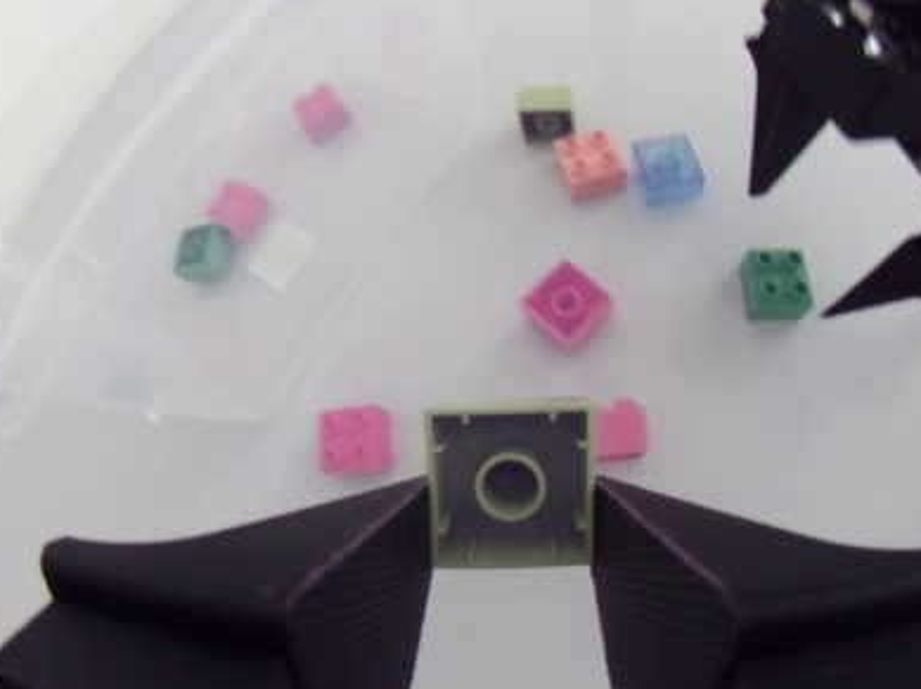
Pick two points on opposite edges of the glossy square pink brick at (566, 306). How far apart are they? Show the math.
Real size ~ 3.3 cm
Endpoints: (543, 329), (594, 279)
Size in pixels = sqrt((594 - 543)**2 + (329 - 279)**2) = 71 px
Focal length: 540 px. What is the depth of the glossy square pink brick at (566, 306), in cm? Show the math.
Distance = focal length * real size / size in pixels = 540 * 3.3 / 71 = 25.1 cm
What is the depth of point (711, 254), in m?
0.26
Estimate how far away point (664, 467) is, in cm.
23.7
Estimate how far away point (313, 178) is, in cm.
32.3
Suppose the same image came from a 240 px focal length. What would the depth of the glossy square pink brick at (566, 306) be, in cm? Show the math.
Distance = focal length * real size / size in pixels = 240 * 3.3 / 71 = 11.2 cm
